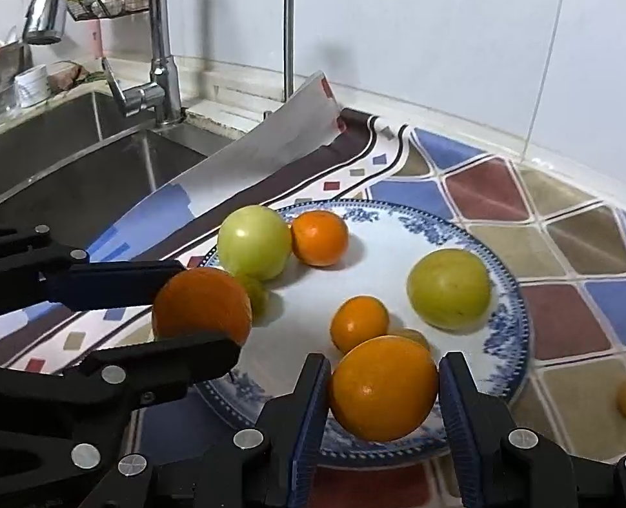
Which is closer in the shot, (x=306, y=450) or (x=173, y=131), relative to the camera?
(x=306, y=450)

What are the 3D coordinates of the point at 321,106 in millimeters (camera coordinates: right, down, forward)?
(5, -156, 404)

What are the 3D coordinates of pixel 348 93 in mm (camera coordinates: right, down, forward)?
(36, -190, 442)

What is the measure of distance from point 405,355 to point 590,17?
0.321m

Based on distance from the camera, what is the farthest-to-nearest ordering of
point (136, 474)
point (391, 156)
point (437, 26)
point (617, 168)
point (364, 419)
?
point (391, 156) → point (437, 26) → point (617, 168) → point (364, 419) → point (136, 474)

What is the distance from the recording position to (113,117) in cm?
63.7

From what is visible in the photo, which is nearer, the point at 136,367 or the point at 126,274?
the point at 136,367

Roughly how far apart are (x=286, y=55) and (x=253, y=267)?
0.753ft

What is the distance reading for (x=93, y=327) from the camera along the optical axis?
0.242 meters

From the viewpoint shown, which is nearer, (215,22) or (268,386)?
(268,386)

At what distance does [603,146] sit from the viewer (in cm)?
27.5

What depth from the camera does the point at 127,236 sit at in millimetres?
338

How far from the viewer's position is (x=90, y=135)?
22.91 inches

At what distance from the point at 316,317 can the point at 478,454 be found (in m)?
0.176

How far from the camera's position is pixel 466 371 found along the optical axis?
102 millimetres

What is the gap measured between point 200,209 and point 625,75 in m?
0.397

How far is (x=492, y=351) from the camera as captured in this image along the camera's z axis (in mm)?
210

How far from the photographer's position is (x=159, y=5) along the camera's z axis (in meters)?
0.454

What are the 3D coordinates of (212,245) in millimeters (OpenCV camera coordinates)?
(-80, -6, 309)

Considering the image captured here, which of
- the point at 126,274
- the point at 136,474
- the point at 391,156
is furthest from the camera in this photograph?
the point at 391,156

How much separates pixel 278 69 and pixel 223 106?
0.394 feet

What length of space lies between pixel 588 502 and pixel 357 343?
0.510ft

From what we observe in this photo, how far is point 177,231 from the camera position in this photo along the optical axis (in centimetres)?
33.3
